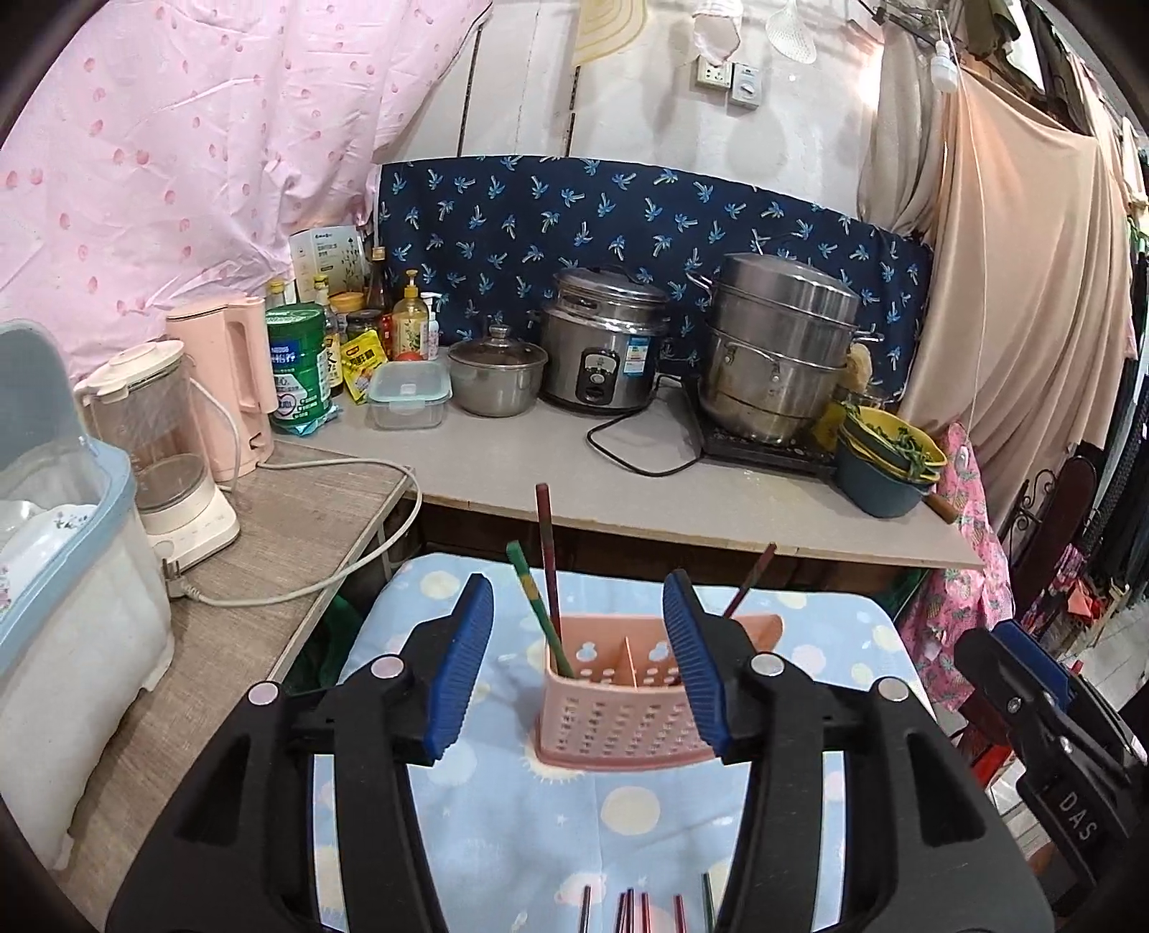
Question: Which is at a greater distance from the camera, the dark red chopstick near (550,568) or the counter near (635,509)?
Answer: counter

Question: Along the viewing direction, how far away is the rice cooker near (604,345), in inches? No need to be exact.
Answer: 30

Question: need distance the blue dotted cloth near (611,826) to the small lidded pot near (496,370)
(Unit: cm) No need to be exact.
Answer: 69

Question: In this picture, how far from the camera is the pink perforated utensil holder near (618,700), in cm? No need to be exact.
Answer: 26

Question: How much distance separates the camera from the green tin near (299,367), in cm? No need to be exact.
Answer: 60

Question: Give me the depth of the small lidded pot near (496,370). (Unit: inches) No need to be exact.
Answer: 30

